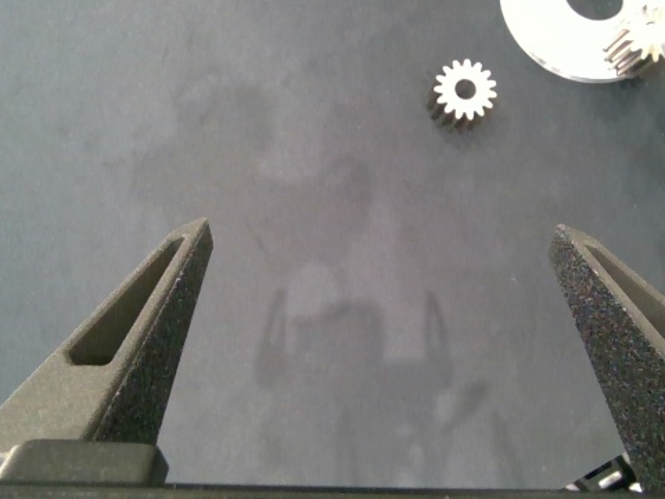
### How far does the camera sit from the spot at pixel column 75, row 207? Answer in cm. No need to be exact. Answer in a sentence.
From the lens, the spot at pixel column 75, row 207 is about 31 cm away.

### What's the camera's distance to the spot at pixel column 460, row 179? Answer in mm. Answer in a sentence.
The spot at pixel column 460, row 179 sits 319 mm from the camera.

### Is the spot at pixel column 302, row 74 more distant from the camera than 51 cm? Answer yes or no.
no

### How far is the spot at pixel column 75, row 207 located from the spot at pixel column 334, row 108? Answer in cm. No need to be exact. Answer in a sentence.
A string stretched from the spot at pixel column 75, row 207 to the spot at pixel column 334, row 108 would measure 19 cm.

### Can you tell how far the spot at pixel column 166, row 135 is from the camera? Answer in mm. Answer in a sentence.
The estimated depth of the spot at pixel column 166, row 135 from the camera is 319 mm.

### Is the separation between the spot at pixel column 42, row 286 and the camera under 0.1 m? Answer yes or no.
no

